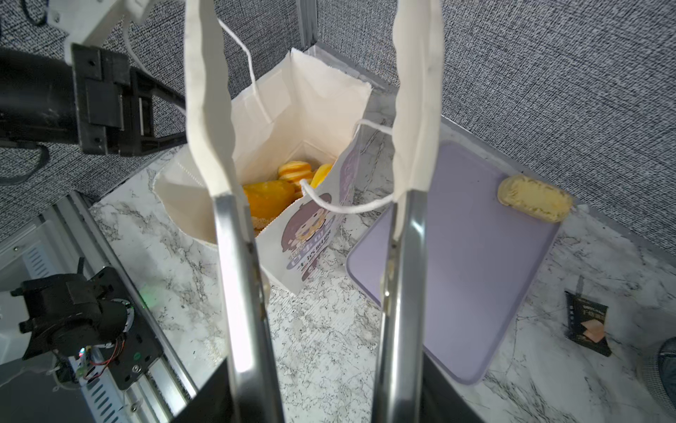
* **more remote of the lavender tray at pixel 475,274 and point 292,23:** point 292,23
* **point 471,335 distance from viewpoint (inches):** 15.4
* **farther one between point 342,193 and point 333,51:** point 333,51
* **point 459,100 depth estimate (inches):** 22.5
